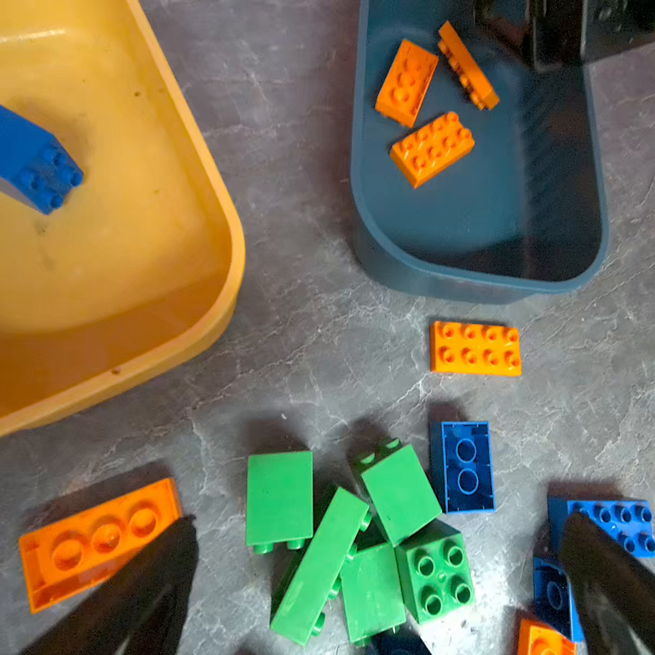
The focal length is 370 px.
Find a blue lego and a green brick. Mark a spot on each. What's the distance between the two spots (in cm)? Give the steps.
Blue lego: at (14, 155), depth ≈ 18.5 cm
Green brick: at (280, 496), depth ≈ 18.2 cm
Gap in the image plane ≈ 20.8 cm
Depth gap = 18.5 - 18.2 = 0.3 cm
Straight-line distance = √(gap in the image plane² + depth gap²) = √(20.8² + 0.3²) = 20.8 cm
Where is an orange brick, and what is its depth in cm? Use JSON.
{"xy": [72, 553], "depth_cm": 17.4}
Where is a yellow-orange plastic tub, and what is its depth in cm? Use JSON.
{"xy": [25, 312], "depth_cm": 19.8}
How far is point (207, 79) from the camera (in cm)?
26.2
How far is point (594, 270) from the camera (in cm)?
21.9
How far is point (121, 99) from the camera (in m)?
0.240
